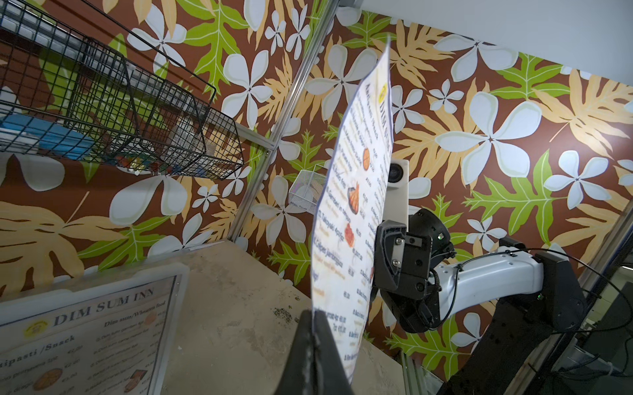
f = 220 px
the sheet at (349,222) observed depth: 119 millimeters
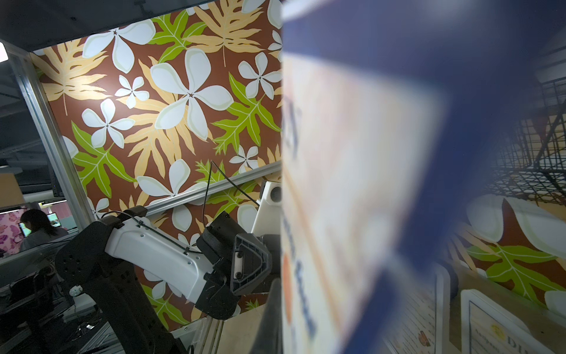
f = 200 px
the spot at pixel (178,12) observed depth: 625 millimeters
